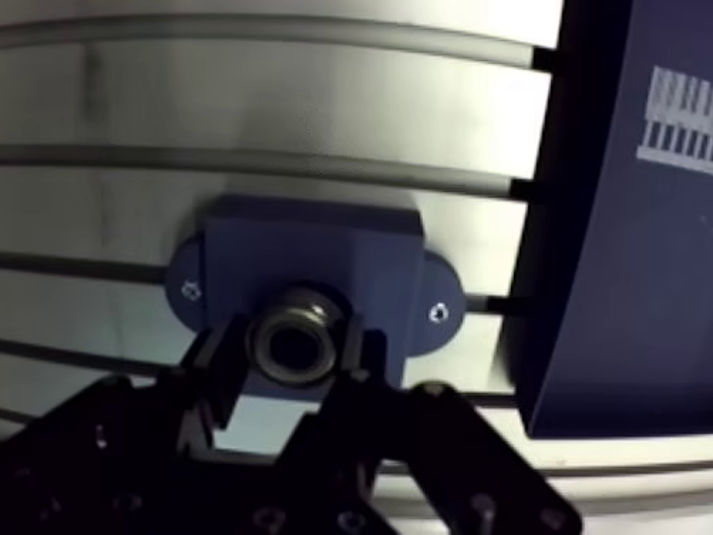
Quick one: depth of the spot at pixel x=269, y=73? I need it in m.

0.179 m

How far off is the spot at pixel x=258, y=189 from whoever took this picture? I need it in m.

0.199 m

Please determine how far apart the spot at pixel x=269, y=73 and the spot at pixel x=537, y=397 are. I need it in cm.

15.7 cm

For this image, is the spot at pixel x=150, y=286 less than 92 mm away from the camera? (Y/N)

N

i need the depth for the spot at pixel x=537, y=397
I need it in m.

0.200 m

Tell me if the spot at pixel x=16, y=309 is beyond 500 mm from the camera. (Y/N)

N

